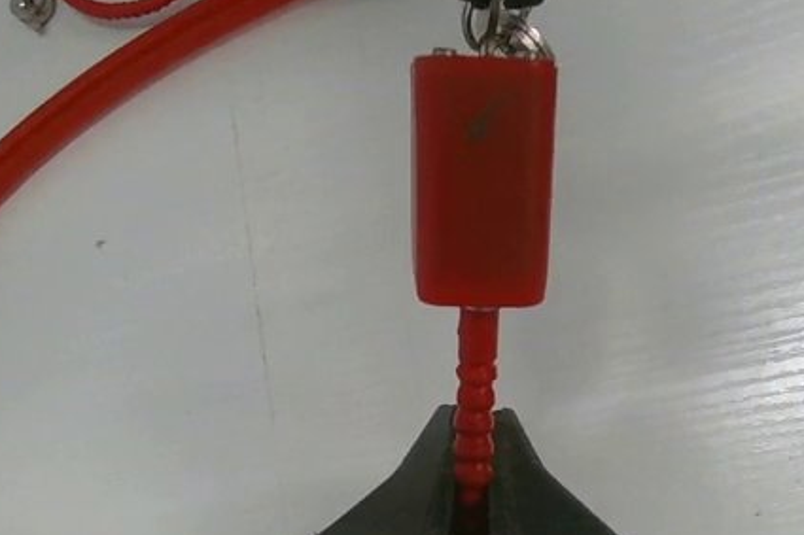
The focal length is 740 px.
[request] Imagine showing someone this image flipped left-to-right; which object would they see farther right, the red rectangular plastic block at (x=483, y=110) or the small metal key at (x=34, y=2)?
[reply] The small metal key.
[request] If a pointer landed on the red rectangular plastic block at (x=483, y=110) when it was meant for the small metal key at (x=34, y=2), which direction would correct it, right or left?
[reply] Left.
